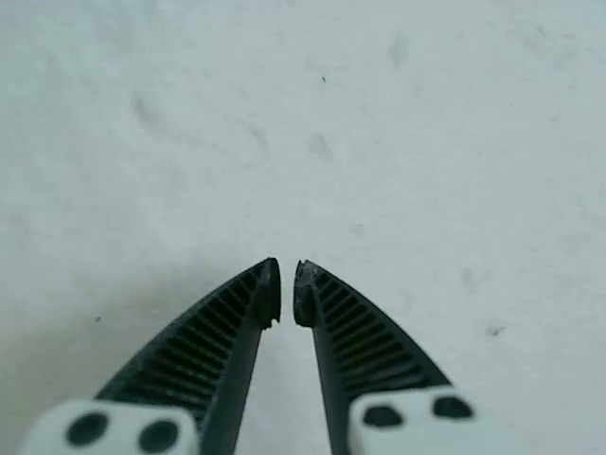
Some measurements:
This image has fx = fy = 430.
### Give me the depth of the bare white desk at column 285, row 114. Roughly is fine.
6 inches.

### Compare the depth of the surface at column 536, row 387 and the surface at column 87, row 321; which is closer to the camera?
The surface at column 87, row 321.

### Camera-to-surface at column 135, row 45 range? Roughly is fine.
6 inches.

